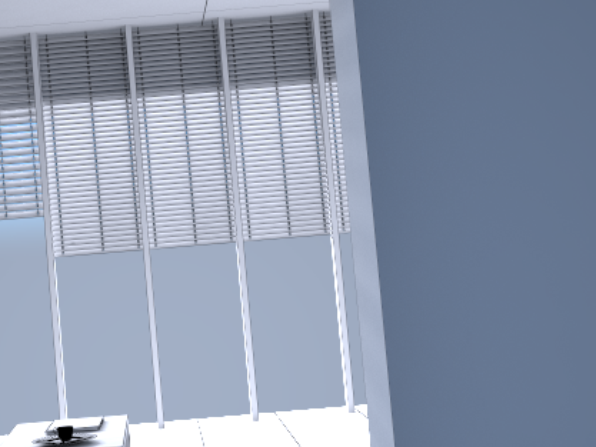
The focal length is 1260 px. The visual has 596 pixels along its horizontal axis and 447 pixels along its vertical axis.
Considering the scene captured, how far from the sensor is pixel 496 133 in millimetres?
3388

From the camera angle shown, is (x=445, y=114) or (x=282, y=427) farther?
(x=282, y=427)

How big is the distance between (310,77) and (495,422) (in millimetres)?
6558

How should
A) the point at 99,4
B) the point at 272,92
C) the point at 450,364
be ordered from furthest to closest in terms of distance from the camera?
1. the point at 272,92
2. the point at 99,4
3. the point at 450,364

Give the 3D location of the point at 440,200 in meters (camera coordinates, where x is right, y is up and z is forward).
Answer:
(0.37, 0.06, 3.37)

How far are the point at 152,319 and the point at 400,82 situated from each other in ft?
20.6

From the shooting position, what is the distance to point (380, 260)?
3.35 meters

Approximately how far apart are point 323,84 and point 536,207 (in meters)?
6.30

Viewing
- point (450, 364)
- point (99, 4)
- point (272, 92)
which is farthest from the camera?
point (272, 92)

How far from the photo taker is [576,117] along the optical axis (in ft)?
11.2

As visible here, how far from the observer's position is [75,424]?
6.83 metres

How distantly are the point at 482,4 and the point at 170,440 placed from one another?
5.95 m

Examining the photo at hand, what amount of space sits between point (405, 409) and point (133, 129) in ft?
20.9

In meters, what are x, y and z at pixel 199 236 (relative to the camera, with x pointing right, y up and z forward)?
(-0.76, -0.10, 9.60)

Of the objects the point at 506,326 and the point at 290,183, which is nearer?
the point at 506,326

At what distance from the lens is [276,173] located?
9.66 metres

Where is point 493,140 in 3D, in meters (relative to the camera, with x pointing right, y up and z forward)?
(0.51, 0.22, 3.39)

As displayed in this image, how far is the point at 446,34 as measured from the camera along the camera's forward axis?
3.38 meters

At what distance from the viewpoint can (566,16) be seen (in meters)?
3.42

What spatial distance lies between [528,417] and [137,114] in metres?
6.45

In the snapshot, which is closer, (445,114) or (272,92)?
(445,114)

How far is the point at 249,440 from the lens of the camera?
8550 millimetres

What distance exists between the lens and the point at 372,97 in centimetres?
335
